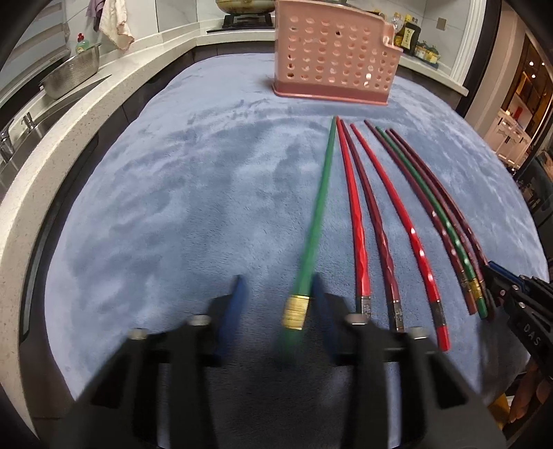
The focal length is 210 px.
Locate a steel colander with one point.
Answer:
(72,72)

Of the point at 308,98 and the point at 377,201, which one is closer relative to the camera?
the point at 377,201

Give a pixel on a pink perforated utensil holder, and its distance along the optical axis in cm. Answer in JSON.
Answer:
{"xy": [333, 55], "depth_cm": 20.4}

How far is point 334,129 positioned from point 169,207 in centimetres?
18.0

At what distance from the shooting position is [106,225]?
0.132m

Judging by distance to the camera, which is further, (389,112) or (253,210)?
(389,112)

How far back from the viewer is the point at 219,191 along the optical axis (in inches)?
6.07

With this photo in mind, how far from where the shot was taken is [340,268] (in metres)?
0.129

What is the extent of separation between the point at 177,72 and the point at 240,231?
1.986ft

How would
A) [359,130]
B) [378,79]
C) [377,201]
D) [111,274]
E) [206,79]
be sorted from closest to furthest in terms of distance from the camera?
[111,274], [377,201], [359,130], [378,79], [206,79]

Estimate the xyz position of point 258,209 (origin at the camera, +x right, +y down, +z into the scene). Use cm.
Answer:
(-1.3, -1.1, 14.9)

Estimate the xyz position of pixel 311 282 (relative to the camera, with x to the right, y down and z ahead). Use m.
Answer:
(0.021, 0.035, 0.123)

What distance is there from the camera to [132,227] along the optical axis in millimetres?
134

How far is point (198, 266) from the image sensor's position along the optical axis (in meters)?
0.125

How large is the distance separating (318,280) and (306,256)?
0.81 inches

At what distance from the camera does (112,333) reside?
95mm

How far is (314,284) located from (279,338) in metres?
0.037

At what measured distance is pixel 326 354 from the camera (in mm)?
101

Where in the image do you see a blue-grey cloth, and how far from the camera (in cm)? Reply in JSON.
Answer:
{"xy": [172, 193], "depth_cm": 15.1}

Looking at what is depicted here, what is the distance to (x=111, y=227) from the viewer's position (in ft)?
0.431
